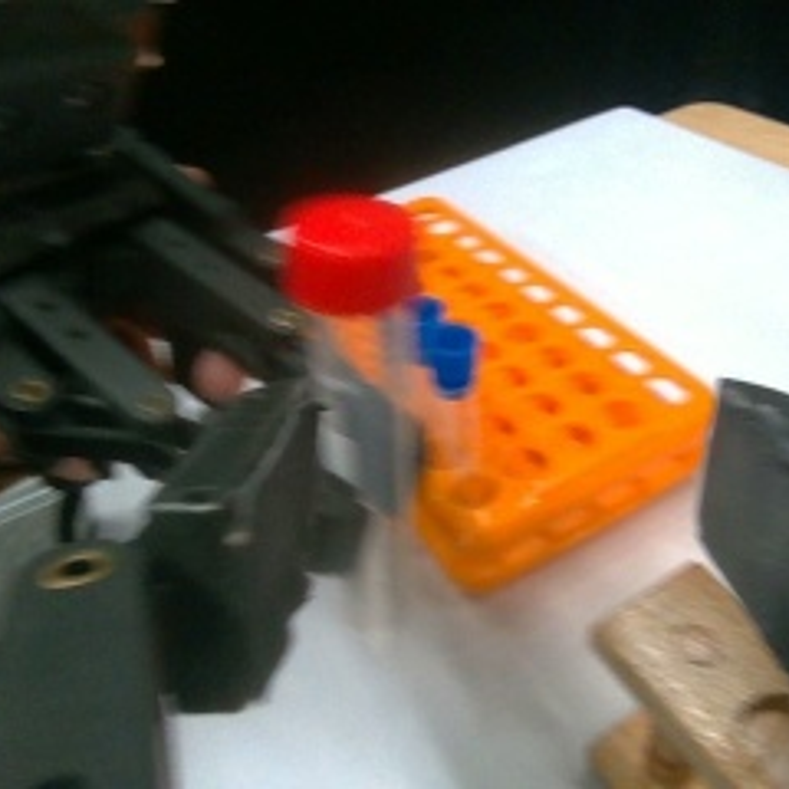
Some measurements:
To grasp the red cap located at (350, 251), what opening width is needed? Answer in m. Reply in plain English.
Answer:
The real-world width of the red cap located at (350, 251) is close to 0.019 m.
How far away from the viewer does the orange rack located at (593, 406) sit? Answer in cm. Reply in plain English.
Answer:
Seen from the camera, the orange rack located at (593, 406) lies at a depth of 28.4 cm.
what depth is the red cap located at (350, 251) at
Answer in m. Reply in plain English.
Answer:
Looking through the camera, the red cap located at (350, 251) is about 0.105 m away.
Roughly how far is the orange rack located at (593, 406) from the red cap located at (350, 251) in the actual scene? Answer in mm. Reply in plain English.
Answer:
The orange rack located at (593, 406) and the red cap located at (350, 251) sit about 196 mm from each other.
